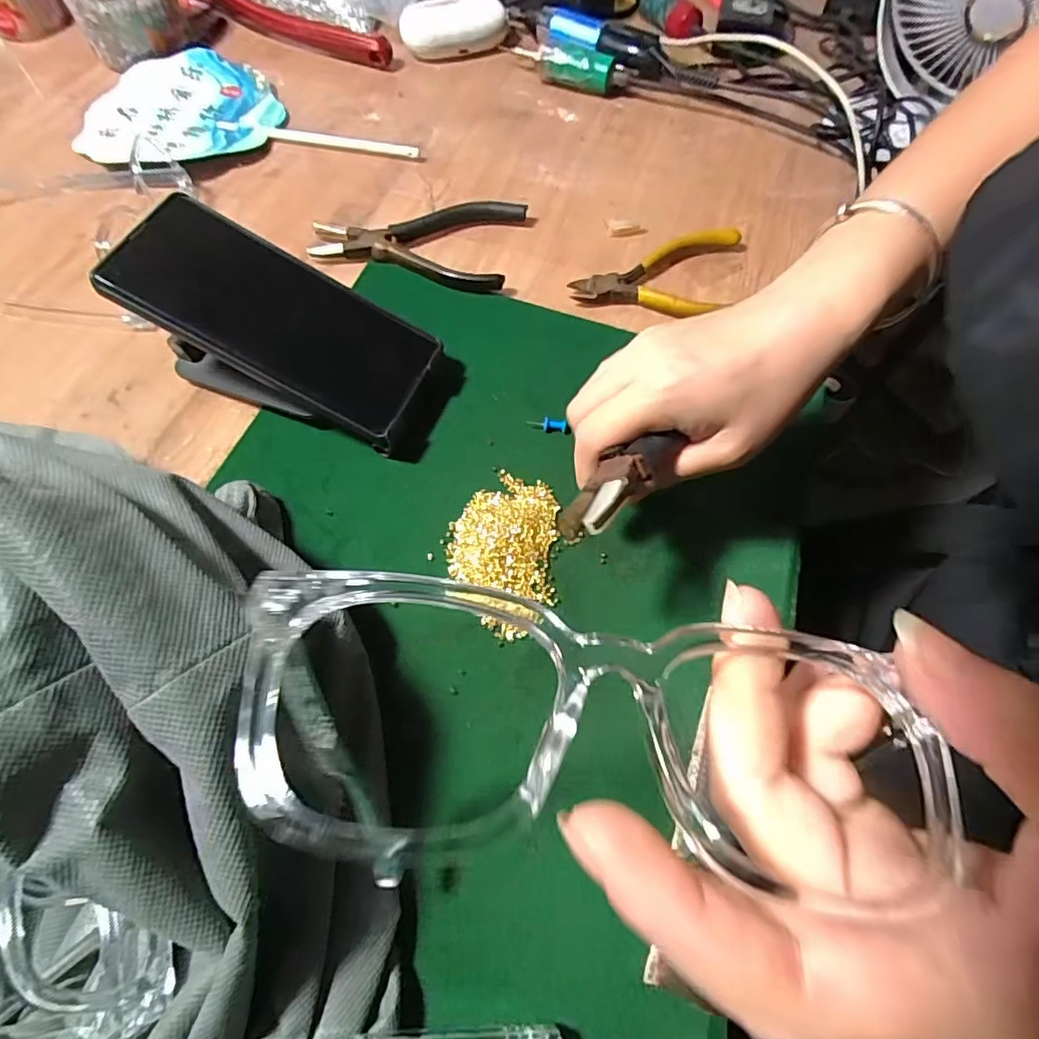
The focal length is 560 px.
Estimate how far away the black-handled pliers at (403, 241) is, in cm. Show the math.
Opposite edges: (308, 254), (503, 275)
True span across the line of sight ≈ 13.6 cm
Span in the image = √((503 − 308)² + (275 − 254)²) = 196 px
Depth = focal length × true span ÷ span in the image = 560 × 13.6 ÷ 196 = 38.9 cm
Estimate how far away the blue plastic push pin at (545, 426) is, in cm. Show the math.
Opposite edges: (525, 424), (570, 430)
True span across the line of sight ≈ 2.6 cm
Span in the image = √((570 − 525)² + (430 − 424)²) = 45 px
Depth = focal length × true span ÷ span in the image = 560 × 2.6 ÷ 45 = 32.4 cm
